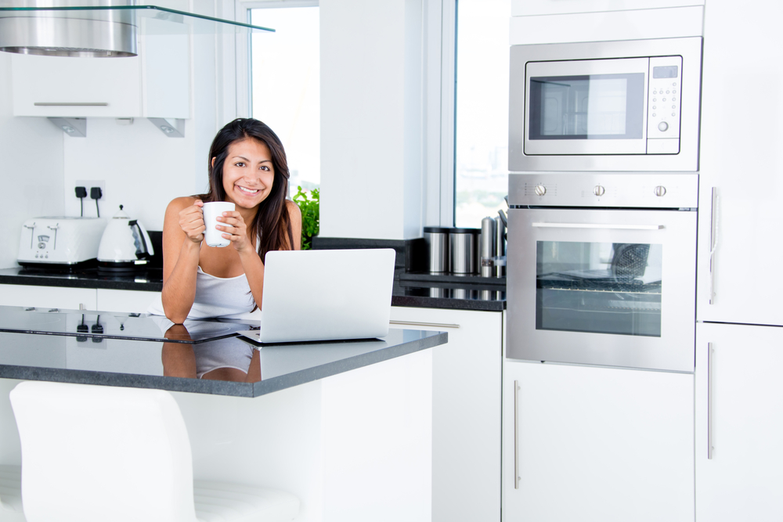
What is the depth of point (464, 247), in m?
3.07
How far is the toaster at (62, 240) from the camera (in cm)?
333.6
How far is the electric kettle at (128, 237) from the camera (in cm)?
331.6
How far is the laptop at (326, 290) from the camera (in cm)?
152.1
